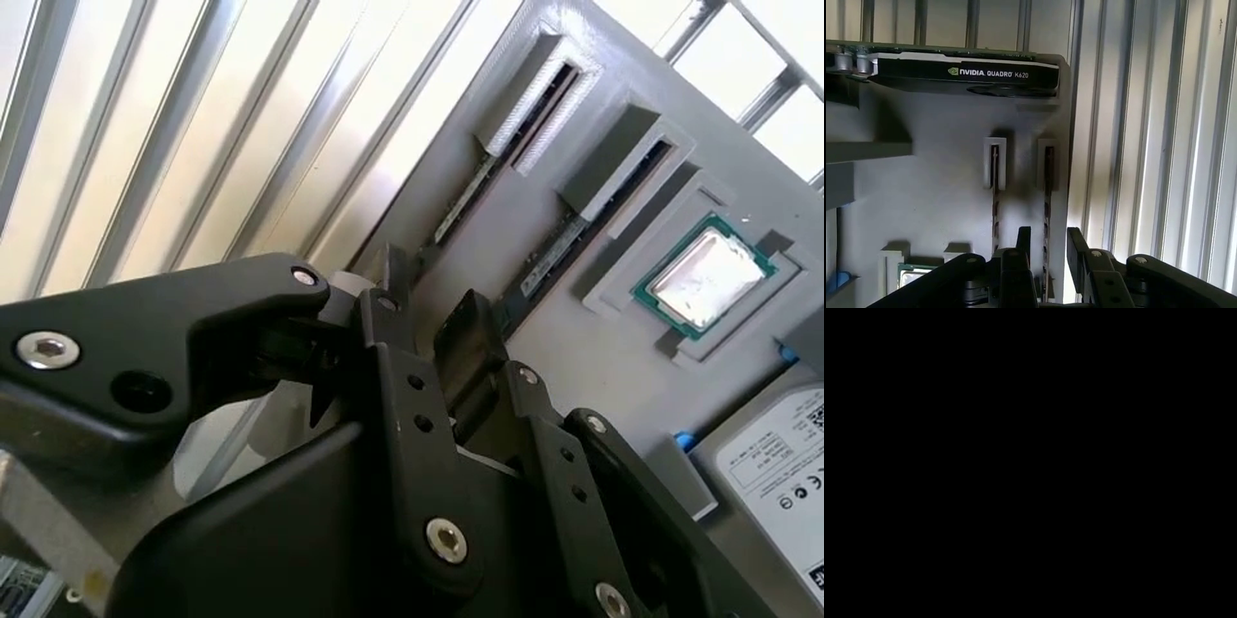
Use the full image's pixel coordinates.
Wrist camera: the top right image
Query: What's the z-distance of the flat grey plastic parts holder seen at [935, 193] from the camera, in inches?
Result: 7.5 inches.
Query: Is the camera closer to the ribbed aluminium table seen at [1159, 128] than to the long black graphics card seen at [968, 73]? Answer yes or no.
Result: No.
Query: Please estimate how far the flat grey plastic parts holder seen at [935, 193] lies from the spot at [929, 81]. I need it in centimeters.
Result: 9.9 centimeters.
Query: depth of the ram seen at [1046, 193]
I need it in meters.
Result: 0.183 meters.
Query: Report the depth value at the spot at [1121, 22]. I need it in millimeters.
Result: 189 millimeters.
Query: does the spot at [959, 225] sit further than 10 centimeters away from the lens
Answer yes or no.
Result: Yes.
